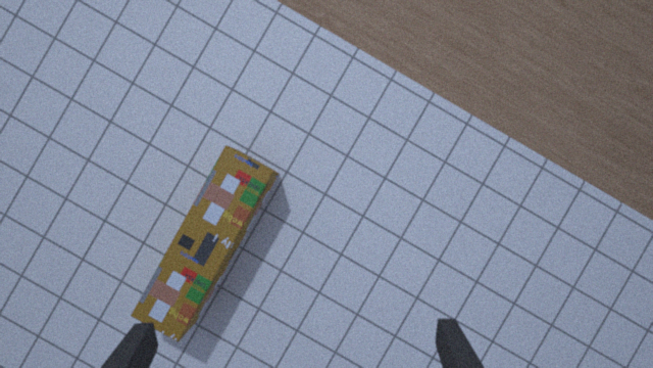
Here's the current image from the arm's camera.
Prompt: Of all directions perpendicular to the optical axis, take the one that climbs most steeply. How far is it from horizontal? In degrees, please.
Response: 1°

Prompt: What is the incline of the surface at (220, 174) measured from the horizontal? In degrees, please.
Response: 0°

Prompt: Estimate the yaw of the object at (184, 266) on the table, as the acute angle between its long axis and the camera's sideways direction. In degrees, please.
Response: 61°

